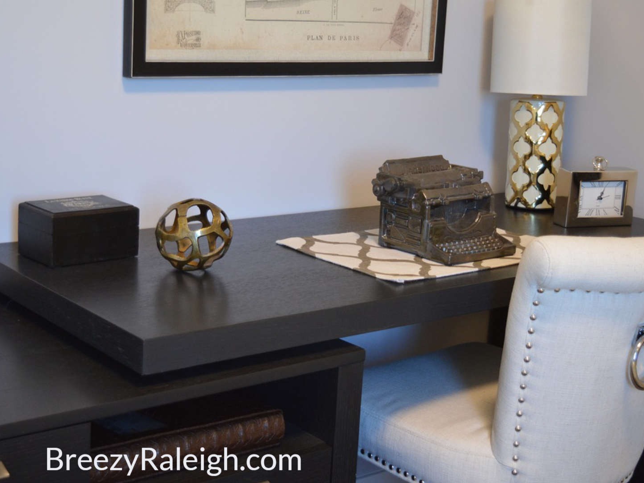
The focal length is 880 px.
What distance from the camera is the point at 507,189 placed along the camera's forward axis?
2.13 meters

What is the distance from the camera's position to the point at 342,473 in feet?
4.39

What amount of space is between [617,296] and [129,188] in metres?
0.91

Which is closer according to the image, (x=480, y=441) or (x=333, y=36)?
(x=480, y=441)

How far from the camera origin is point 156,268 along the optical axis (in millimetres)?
1428

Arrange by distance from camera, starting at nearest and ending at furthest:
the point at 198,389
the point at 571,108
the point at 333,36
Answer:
the point at 198,389 → the point at 333,36 → the point at 571,108

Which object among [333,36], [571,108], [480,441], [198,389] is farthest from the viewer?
[571,108]

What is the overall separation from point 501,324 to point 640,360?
0.96 meters

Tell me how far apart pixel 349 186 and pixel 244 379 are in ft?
2.98

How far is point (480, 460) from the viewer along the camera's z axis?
53.8 inches

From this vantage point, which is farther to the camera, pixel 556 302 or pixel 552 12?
pixel 552 12

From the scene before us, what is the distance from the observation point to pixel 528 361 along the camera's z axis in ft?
4.22

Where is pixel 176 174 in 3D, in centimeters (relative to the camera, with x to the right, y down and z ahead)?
(-28, -13, 172)

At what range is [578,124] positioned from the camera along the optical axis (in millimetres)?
2301

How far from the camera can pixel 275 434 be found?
1.27 metres

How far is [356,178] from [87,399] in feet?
3.54

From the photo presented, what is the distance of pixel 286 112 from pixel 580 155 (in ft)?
2.87

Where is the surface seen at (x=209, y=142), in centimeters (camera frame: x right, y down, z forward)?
(-22, -20, 175)

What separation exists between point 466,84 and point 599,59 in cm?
35

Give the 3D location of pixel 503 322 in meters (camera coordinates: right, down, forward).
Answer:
(0.48, 0.21, 2.31)

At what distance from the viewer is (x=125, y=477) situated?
1.14 m

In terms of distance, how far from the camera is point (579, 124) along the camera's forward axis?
230 cm

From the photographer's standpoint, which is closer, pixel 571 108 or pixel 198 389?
pixel 198 389
